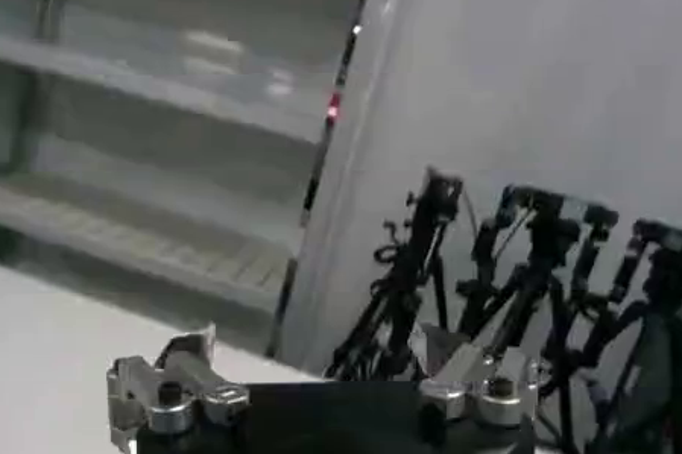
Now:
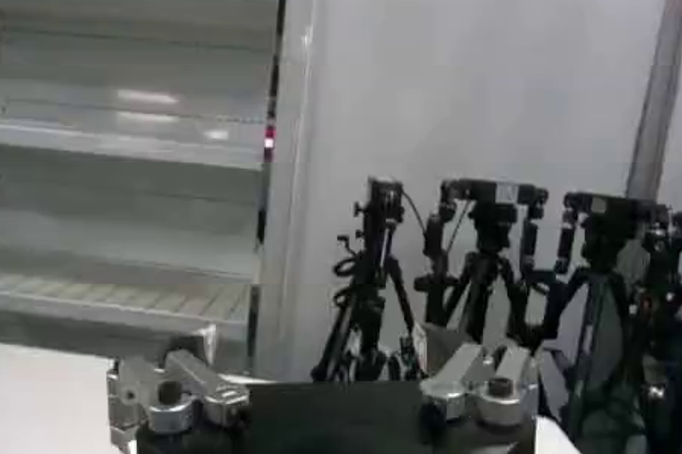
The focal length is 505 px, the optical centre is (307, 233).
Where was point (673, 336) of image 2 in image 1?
out of view
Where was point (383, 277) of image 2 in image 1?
[425, 275]
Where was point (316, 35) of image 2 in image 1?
[399, 5]
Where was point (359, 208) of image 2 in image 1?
[412, 198]
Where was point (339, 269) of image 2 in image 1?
[380, 255]
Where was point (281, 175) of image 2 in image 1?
[339, 148]
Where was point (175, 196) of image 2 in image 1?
[227, 153]
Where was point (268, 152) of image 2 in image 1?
[329, 121]
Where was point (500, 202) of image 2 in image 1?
[564, 218]
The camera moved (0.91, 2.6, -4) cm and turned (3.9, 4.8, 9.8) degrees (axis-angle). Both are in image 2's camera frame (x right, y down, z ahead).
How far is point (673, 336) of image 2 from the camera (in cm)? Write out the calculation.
Match in image 1: out of view, so can't triangulate
Estimated depth: about 110.0 cm
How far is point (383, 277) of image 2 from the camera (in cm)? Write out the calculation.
Match in image 1: (425, 275)
Lens distortion: small
Without the rotation = (425, 275) rotated by (-3.9, -4.8, -9.8) degrees = (390, 292)
Parallax in y = 292 - 277 = 15 px
Pixels from centre = 292 - 233 = 59 px
Depth = (focal length * move down - pixels from centre * move ahead) / parallax = (505 * 2.6 - 59 * (-4)) / 15 = (1313 - (-236)) / 15 = 1549 / 15 = 103.3 cm
